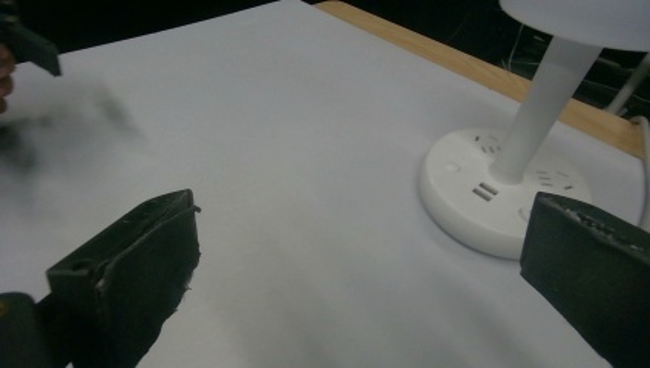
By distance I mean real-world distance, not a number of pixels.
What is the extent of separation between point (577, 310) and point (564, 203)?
0.079 feet

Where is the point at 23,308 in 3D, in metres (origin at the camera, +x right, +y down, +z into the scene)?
(-0.045, 0.019, 0.050)

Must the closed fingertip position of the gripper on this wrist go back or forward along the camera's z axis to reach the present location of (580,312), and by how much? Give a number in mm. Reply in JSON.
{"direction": "back", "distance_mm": 41}

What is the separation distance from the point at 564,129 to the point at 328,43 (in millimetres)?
300

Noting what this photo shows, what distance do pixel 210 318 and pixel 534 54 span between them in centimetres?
198.6

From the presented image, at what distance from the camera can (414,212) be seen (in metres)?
0.26

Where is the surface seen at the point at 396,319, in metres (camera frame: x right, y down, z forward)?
(0.044, 0.082, 0.202)

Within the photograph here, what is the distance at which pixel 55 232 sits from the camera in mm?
243

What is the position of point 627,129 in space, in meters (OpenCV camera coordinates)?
(0.333, -0.060, 0.361)

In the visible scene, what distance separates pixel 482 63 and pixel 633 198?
254mm

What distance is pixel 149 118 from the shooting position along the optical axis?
0.34 metres

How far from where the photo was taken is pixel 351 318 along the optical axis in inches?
7.96

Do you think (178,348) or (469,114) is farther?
(469,114)

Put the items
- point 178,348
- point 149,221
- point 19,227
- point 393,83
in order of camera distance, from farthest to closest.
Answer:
point 393,83, point 19,227, point 178,348, point 149,221

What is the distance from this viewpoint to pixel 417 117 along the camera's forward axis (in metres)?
0.34

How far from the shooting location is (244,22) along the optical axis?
0.50m

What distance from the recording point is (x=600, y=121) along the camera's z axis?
0.37 metres

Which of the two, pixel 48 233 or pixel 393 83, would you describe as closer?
pixel 48 233

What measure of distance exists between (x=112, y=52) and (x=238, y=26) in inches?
6.79

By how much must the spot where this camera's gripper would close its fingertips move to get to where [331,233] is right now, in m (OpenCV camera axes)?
(-0.003, 0.028, 0.132)

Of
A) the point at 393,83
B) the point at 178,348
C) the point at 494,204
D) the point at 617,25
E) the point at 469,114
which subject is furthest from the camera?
the point at 393,83

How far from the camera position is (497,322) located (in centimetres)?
20.1

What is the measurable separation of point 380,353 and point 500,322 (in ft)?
0.25

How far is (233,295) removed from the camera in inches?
8.34

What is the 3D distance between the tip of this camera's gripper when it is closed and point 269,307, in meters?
0.12

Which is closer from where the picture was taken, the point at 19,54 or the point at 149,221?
the point at 149,221

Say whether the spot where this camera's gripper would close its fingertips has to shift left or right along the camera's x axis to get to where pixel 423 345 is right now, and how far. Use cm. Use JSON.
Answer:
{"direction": "right", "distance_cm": 4.9}
